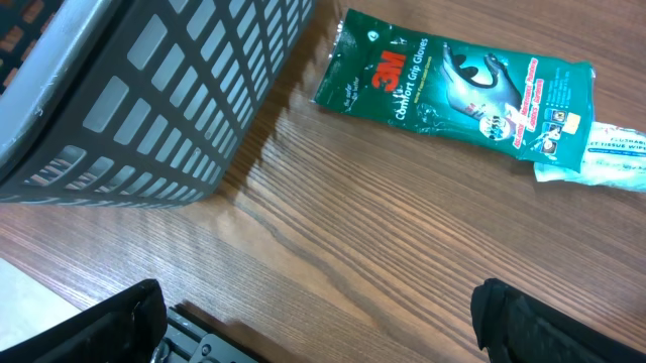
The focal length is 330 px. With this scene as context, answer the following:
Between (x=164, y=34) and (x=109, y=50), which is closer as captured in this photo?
(x=109, y=50)

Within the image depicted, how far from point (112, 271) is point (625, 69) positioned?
2.176 ft

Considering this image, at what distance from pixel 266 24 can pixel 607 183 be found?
383 millimetres

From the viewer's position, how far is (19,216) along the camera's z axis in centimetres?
38.6

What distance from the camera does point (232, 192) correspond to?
1.262 ft

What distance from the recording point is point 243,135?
14.35 inches

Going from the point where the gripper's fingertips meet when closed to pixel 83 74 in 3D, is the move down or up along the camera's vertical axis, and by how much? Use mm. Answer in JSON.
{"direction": "up", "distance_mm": 77}

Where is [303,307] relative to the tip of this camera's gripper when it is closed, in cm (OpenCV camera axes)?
(-2.1, 10.2, 26.1)

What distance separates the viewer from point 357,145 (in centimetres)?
39.2

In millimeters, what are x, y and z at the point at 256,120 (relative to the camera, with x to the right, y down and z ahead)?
(-82, -77, 403)

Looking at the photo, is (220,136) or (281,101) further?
(281,101)

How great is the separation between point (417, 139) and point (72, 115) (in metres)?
0.336

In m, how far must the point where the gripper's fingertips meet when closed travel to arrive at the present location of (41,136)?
0.127

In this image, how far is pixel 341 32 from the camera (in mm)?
412

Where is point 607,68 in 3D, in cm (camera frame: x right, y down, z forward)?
(35.4, -14.4, 40.5)

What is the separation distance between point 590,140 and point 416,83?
0.640ft

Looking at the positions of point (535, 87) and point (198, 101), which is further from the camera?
point (535, 87)

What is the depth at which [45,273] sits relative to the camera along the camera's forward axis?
1.220ft

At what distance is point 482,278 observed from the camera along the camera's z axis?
14.00 inches

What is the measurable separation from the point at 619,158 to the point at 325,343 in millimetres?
364

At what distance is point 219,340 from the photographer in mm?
325

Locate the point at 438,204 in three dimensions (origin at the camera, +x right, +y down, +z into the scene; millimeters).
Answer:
(131, 24, 374)

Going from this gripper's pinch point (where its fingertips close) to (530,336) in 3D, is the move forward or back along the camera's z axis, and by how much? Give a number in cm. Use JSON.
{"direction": "back", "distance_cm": 2.0}

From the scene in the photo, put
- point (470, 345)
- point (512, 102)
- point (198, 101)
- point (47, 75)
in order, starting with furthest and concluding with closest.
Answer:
point (512, 102), point (470, 345), point (198, 101), point (47, 75)

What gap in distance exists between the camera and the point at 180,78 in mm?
197

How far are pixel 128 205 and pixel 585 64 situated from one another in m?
0.489

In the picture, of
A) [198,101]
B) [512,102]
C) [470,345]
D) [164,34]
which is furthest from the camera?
[512,102]
